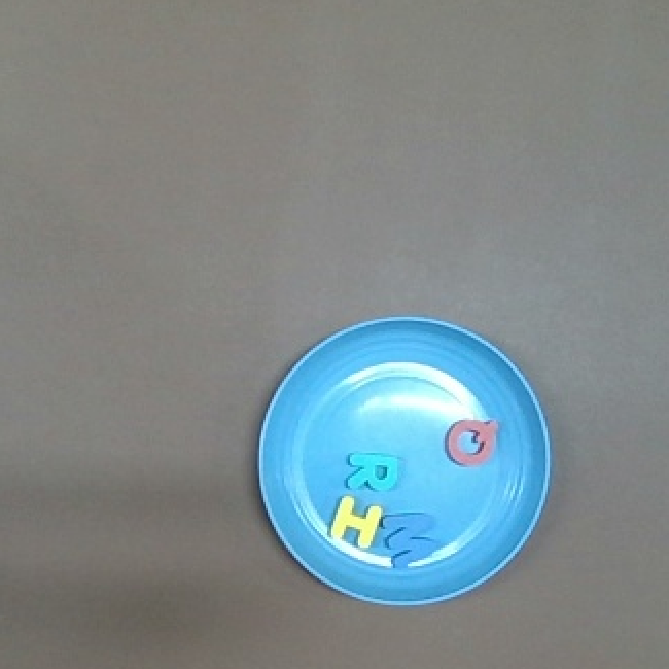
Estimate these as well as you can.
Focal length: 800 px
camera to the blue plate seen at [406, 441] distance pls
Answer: 55.9 centimetres.
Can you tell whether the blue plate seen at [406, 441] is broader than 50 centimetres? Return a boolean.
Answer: False
